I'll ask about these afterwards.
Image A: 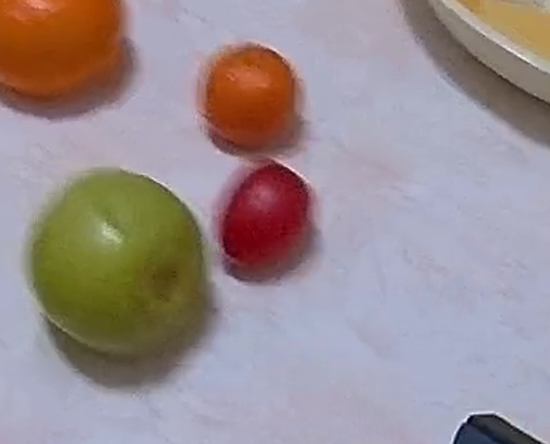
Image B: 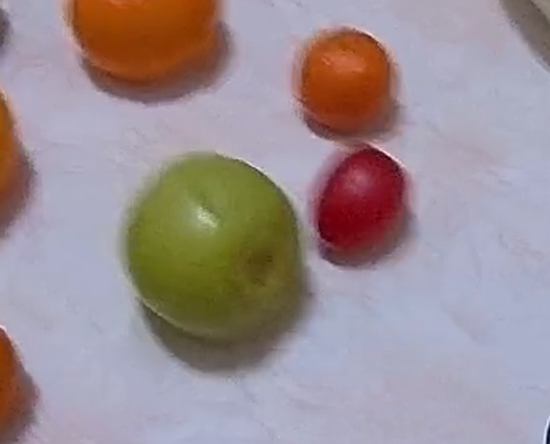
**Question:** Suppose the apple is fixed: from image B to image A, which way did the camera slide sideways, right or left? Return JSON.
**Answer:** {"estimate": "right"}

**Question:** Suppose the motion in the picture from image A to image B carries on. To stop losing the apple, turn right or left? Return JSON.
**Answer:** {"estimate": "right"}

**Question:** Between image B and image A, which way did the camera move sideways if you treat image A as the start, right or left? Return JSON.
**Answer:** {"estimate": "left"}

